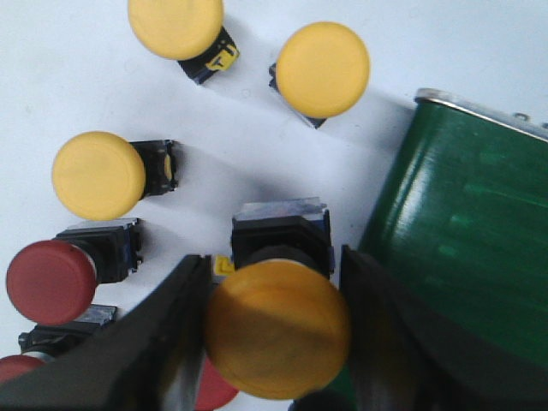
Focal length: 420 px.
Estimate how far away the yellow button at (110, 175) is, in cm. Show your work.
Real size: about 3.8 cm
Endpoints: (52, 175), (145, 175)
Size in the image = 145 - 52 = 93 px
Distance from the camera = focal length * real size / size in the image = 420 * 3.8 / 93 = 17.2 cm
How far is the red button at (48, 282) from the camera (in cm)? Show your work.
Real size: about 3.7 cm
Endpoints: (7, 282), (96, 282)
Size in the image = 96 - 7 = 89 px
Distance from the camera = focal length * real size / size in the image = 420 * 3.7 / 89 = 17.5 cm
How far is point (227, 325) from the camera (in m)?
0.102
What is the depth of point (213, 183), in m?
0.254
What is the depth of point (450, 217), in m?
0.185
